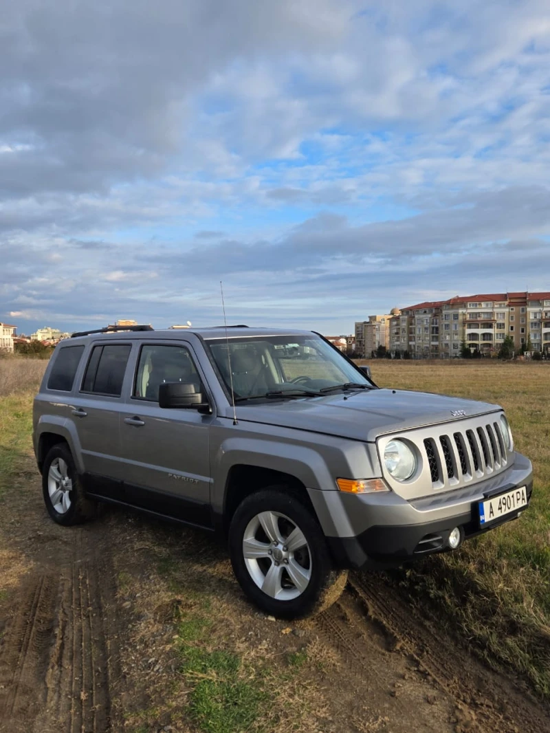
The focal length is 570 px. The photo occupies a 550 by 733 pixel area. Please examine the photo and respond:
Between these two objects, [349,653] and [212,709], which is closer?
[212,709]

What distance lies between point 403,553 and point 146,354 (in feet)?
9.13

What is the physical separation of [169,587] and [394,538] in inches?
73.9

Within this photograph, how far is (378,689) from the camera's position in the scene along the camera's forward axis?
288cm

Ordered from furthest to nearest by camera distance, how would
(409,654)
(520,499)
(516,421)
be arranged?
1. (516,421)
2. (520,499)
3. (409,654)

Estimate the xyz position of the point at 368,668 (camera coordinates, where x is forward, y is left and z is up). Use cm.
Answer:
(307, -50, -163)

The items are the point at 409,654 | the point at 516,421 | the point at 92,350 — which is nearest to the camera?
the point at 409,654

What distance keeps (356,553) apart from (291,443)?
2.39 ft

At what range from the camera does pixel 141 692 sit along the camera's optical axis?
2900 mm

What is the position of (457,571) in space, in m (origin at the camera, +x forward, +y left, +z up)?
(4.08, -1.31, -1.47)

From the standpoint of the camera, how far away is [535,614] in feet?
11.2

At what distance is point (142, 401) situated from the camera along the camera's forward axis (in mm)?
4707

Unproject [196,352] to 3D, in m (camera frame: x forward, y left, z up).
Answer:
(4.41, 0.61, 0.11)

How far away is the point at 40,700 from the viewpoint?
2.93 m

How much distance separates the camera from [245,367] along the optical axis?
4.45 m

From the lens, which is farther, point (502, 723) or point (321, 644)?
point (321, 644)

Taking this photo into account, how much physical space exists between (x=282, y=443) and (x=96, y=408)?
2388 millimetres

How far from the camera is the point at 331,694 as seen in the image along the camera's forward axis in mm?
2836

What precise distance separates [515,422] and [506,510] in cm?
855

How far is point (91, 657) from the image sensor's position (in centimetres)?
330

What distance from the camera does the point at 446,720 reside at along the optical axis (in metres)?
2.64

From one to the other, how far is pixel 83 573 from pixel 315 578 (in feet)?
7.37

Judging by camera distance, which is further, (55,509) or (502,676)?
(55,509)
